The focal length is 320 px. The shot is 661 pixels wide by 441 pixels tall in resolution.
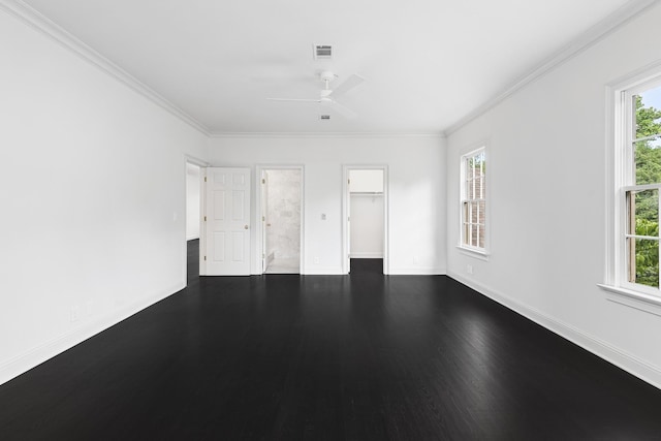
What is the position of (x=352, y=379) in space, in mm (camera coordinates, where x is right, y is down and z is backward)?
(159, 1142, -2289)

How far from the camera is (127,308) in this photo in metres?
3.65

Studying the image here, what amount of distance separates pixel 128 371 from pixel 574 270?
12.7 ft

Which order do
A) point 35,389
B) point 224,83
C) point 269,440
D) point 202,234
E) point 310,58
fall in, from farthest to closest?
1. point 202,234
2. point 224,83
3. point 310,58
4. point 35,389
5. point 269,440

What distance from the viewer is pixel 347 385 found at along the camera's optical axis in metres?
2.21

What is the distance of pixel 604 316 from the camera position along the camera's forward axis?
2.62 meters

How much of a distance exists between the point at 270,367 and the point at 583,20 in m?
3.67

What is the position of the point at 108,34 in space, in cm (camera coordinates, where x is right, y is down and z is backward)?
(-191, -161, -276)

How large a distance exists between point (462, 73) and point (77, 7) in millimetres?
3519

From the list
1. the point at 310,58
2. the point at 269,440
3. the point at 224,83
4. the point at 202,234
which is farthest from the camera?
the point at 202,234

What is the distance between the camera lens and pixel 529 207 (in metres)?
3.60

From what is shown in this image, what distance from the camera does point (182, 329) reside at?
3.28m

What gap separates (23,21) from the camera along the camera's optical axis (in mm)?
2398

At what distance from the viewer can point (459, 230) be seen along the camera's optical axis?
5547mm

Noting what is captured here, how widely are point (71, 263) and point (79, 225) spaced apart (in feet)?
1.15

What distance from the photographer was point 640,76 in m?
2.33

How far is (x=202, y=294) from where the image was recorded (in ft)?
15.3

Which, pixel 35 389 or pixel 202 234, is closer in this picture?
pixel 35 389

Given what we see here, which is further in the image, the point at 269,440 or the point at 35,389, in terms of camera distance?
the point at 35,389

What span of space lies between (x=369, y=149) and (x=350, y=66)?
9.31 feet

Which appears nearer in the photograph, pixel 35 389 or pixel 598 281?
pixel 35 389

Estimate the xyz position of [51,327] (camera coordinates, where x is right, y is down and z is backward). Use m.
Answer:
(-2.31, 0.89, -2.64)

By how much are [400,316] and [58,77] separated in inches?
157
